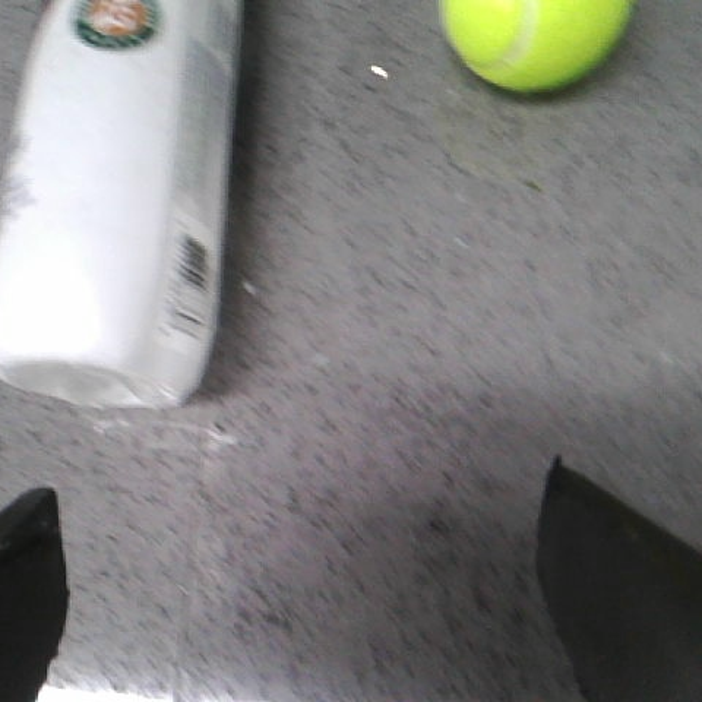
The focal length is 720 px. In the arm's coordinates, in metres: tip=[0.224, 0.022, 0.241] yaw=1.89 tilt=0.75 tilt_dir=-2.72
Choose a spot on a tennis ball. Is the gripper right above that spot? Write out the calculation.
Tennis ball: pixel (524, 44)
Where the gripper would land: (344, 581)
Offset right in the picture ≈ 0.073 m
Offset up in the picture ≈ 0.178 m
Picture right, in the arm's axes = (cos(yaw), sin(yaw)) = (cos(1.89), sin(1.89)) = (-0.314, 0.949)
Picture up, in the arm's axes = (-sin(yaw), cos(yaw)) = (-0.949, -0.314)
Move = offset right × picture right + offset up × picture up = 0.073 × (-0.314, 0.949) + 0.178 × (-0.949, -0.314) = (-0.192, 0.013) m
New position = tip + move = (0.224, 0.022) + (-0.192, 0.013) = (0.032, 0.035) m
Distance to move = √((-0.192)² + 0.013²) = 0.192 m
Lined up (within 0.02 m)? 0.192 ≥ 0.02, so no
